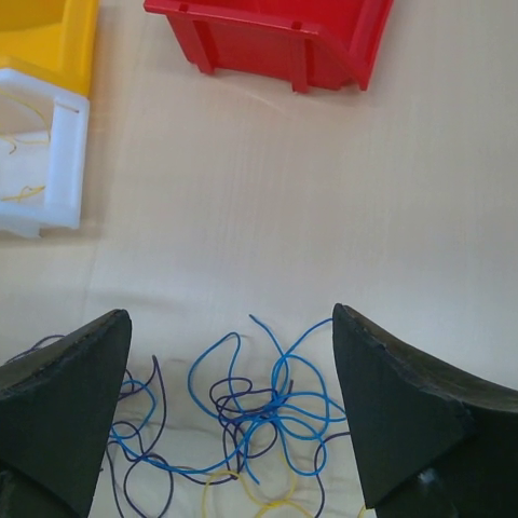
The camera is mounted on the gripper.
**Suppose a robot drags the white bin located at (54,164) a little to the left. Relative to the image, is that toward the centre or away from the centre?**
Away from the centre

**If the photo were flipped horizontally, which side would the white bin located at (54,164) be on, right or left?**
Right

